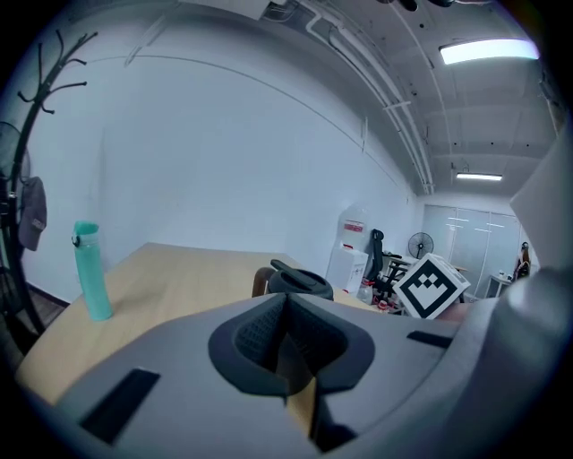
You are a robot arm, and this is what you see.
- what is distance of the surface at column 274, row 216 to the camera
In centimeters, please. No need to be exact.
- 110 cm or so.
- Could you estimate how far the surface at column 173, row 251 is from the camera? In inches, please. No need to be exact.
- I'd estimate 26 in.
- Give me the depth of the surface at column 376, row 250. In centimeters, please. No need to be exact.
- Somewhere near 190 cm.
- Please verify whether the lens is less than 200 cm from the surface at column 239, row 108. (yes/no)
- Yes
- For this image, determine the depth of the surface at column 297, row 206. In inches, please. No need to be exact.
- 47 in or so.
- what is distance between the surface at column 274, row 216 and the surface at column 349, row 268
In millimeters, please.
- Straight line: 915 mm.
